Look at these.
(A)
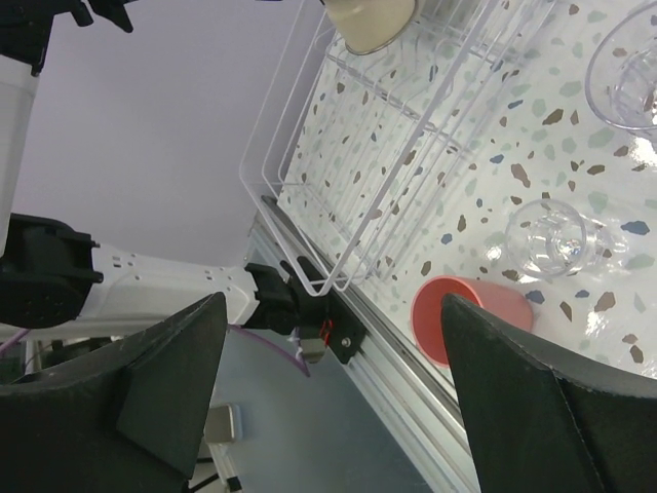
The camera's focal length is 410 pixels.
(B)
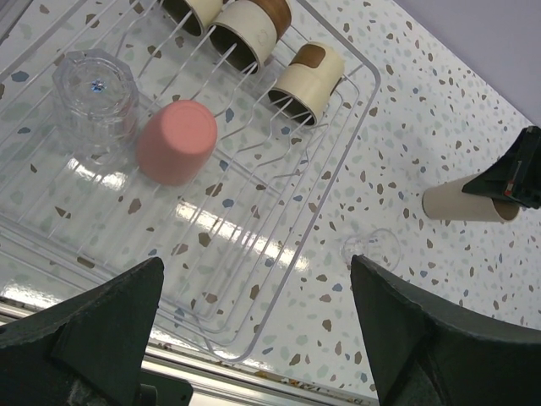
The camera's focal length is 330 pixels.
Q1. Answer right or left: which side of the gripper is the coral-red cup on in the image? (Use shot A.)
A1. Right.

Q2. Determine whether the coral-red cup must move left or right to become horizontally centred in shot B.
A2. Right.

